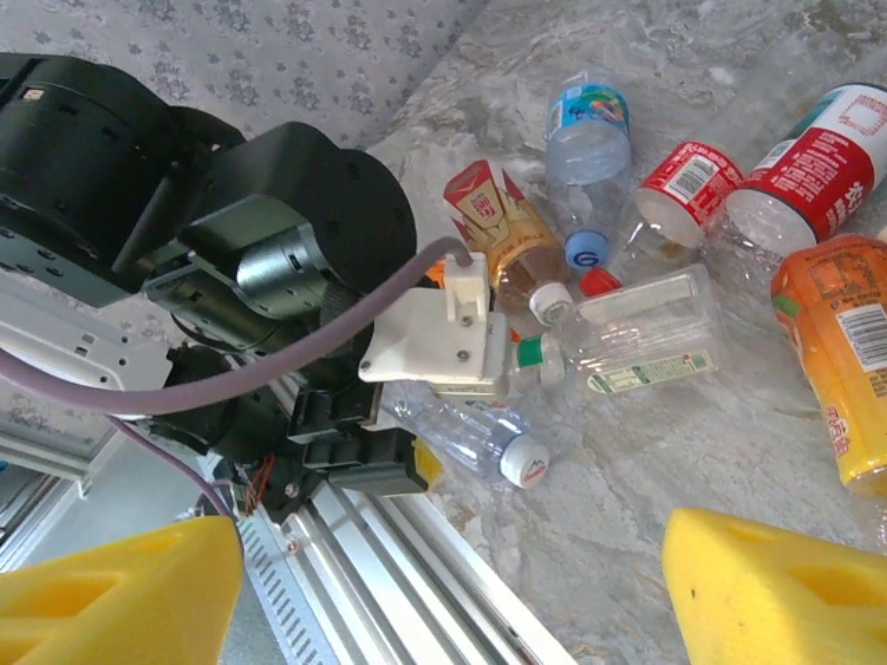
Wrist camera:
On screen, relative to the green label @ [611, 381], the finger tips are lower.
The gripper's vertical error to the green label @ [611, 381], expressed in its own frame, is 0.112 metres down.
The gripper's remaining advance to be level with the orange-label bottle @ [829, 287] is 0.193 metres.
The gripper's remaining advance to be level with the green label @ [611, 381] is 0.244 metres.
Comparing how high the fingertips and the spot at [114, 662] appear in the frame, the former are higher.
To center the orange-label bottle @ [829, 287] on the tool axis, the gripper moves 0.200 metres to the right and 0.026 metres down.
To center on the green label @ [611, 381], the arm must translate right.
